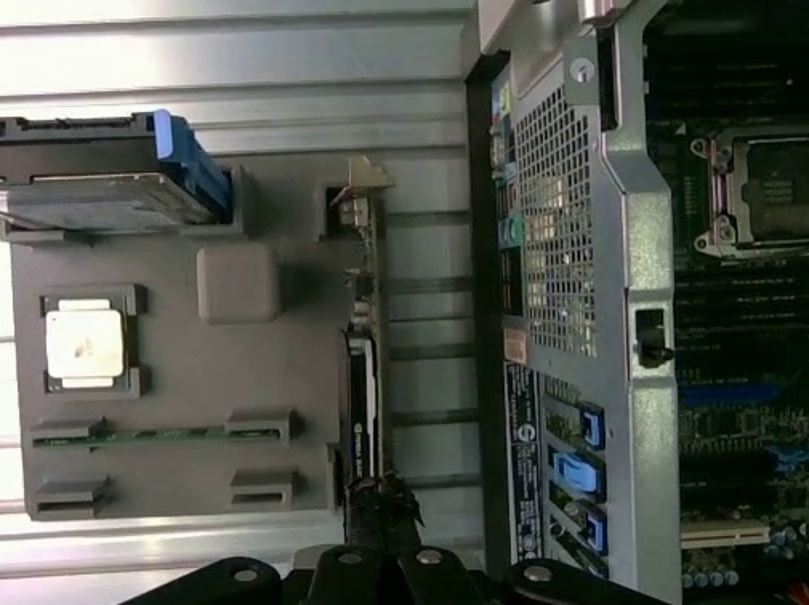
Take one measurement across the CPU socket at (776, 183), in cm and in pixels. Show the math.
Physical size ≈ 7.4 cm
Opposite edges: (775, 126), (779, 254)
Size in pixels = √((779 − 775)² + (254 − 126)²) = 128 px
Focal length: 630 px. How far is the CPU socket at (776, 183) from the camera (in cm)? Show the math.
Depth = focal length × physical size ÷ size in pixels = 630 × 7.4 ÷ 128 = 36.4 cm
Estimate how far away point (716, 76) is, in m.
0.358
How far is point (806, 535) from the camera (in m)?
0.371
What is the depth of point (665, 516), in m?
0.215
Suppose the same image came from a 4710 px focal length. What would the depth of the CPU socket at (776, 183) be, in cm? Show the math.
Depth = focal length × physical size ÷ size in pixels = 4710 × 7.4 ÷ 128 = 272.3 cm
